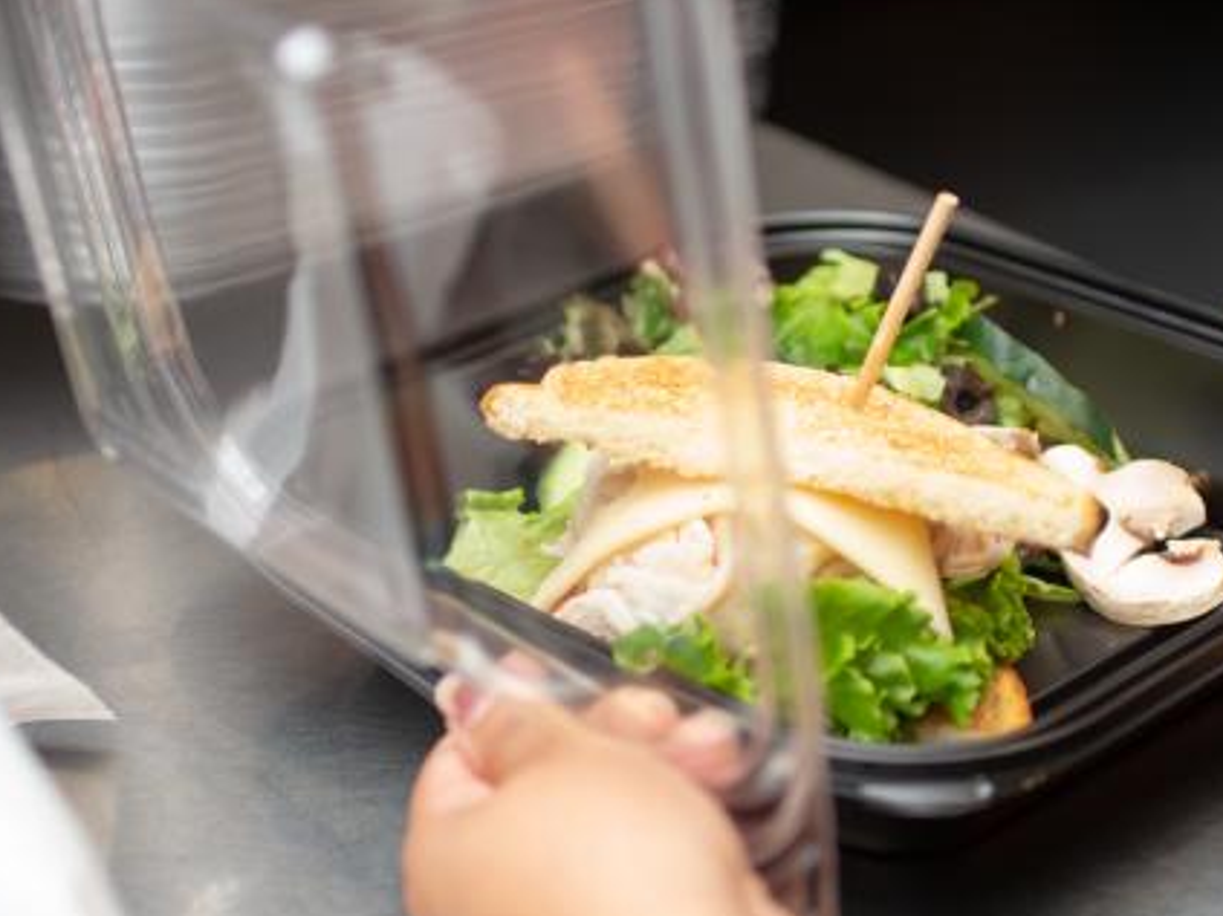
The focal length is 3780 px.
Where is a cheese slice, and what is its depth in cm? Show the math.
Location: (810, 518)
Edges: (582, 527), (932, 547)
Span in pixels = sqrt((932 - 582)^2 + (547 - 527)^2) = 351 px
Actual span ≈ 7.5 cm
Distance = focal length * actual span / span in pixels = 3780 * 7.5 / 351 = 80.8 cm
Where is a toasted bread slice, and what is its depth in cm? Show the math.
Location: (813, 443)
Edges: (495, 385), (1097, 507)
Span in pixels = sqrt((1097 - 495)^2 + (507 - 385)^2) = 614 px
Actual span ≈ 13.3 cm
Distance = focal length * actual span / span in pixels = 3780 * 13.3 / 614 = 81.9 cm
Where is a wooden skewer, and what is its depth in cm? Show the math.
Location: (903, 296)
Edges: (854, 405), (949, 192)
Span in pixels = sqrt((949 - 854)^2 + (405 - 192)^2) = 233 px
Actual span ≈ 5.2 cm
Distance = focal length * actual span / span in pixels = 3780 * 5.2 / 233 = 84.4 cm
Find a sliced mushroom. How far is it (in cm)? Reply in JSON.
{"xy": [1157, 582], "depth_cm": 84.6}
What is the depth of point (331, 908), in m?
0.777
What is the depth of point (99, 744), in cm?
82.3
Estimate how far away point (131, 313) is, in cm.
79.7
